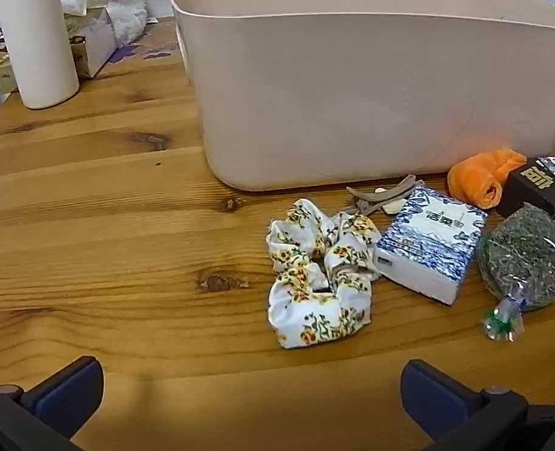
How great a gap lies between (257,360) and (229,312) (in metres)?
0.031

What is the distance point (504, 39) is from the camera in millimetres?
225

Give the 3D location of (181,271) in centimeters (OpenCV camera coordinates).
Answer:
(-5.2, 2.5, 23.9)

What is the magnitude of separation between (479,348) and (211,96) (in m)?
0.189

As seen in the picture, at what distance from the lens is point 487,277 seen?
0.223 metres

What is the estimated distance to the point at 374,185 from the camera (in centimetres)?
29.6

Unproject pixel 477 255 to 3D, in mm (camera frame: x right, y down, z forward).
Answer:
(109, 15, 230)

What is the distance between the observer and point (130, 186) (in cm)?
29.9

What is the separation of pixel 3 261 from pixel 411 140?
26.4 cm

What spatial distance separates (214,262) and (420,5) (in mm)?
336

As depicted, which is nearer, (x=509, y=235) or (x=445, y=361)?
(x=445, y=361)

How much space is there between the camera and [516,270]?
0.213 metres

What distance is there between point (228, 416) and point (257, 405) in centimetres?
1.3

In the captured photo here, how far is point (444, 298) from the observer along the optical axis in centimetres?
21.5

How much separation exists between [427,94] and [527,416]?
20.1cm

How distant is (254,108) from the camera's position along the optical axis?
0.775 ft

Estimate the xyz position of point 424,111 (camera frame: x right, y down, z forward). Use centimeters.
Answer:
(8.7, -6.8, 25.3)

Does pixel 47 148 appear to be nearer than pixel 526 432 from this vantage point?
No

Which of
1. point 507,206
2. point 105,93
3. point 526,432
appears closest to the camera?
point 526,432

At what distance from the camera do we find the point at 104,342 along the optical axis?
204 mm

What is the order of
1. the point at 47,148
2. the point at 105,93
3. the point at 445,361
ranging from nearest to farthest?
the point at 445,361 → the point at 47,148 → the point at 105,93

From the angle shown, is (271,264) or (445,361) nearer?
(445,361)

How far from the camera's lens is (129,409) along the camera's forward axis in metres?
0.177
